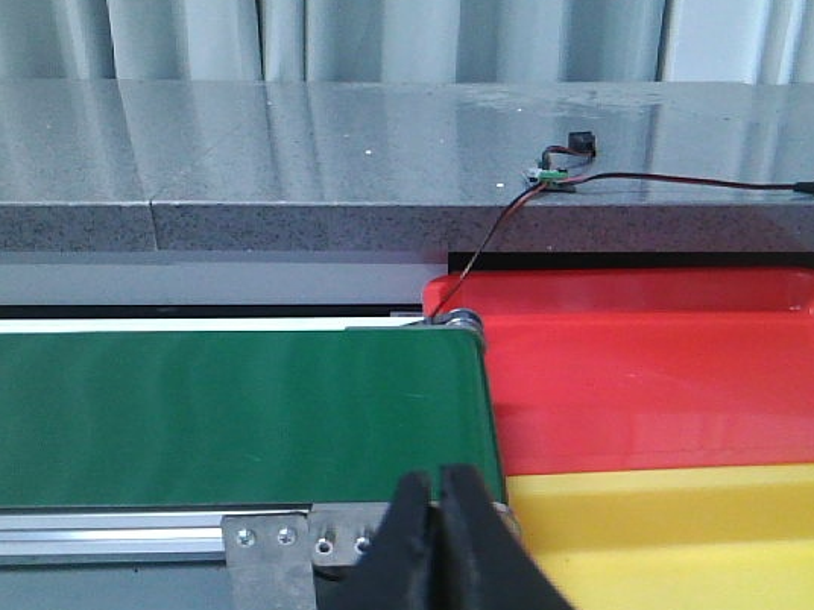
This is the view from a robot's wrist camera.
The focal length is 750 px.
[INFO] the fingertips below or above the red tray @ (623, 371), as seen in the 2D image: below
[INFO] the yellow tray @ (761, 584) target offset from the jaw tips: right: 5.7 inches; down: 6.3 inches; forward: 7.1 inches
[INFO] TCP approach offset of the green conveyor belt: 8.2 inches
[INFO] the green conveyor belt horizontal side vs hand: left
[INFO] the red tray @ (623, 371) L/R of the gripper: right
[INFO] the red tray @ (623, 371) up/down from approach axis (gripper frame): down: 5.6 inches
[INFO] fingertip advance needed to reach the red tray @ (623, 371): 14.9 inches
